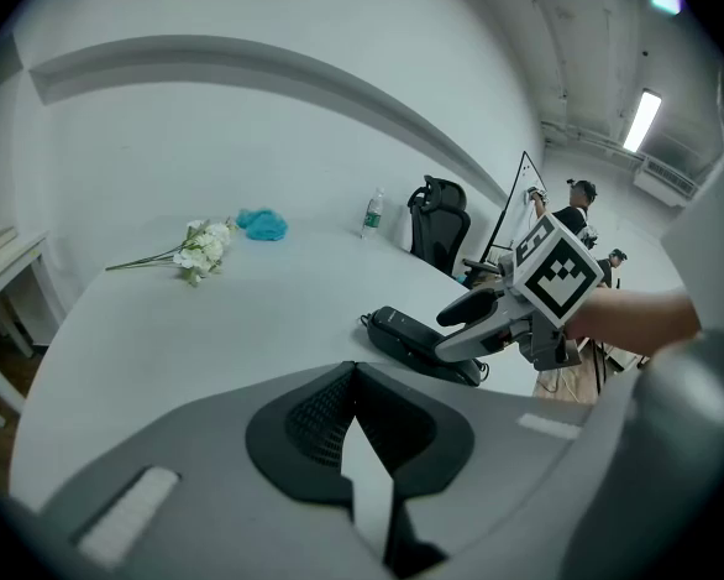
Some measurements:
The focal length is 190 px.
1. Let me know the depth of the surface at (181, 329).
0.2 meters
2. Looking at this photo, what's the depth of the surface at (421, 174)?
1.2 meters
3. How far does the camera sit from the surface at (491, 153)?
1.4 meters
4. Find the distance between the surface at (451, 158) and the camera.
1.3 meters
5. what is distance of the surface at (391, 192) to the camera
1.2 meters
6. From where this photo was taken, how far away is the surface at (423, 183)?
1.3 meters
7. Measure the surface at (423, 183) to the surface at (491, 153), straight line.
1.0 meters
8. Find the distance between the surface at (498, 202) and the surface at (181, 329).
3.3 meters
